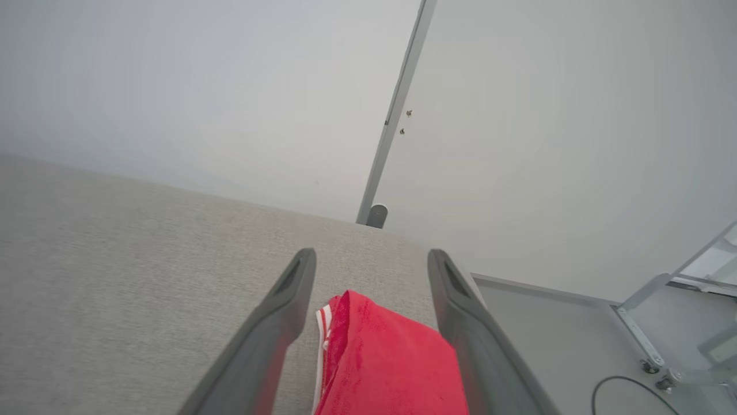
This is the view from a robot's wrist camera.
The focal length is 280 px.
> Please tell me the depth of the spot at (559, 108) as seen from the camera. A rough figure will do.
0.60 m.
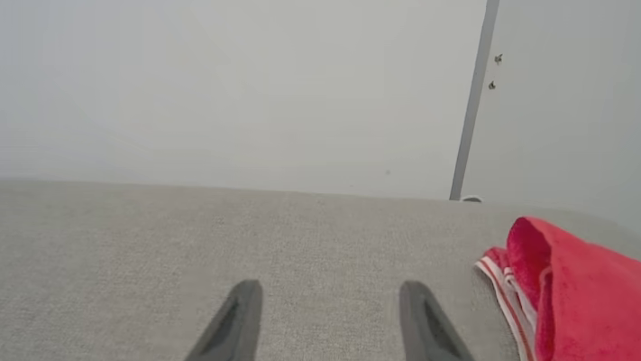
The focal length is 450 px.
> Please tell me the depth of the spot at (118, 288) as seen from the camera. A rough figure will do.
0.30 m.
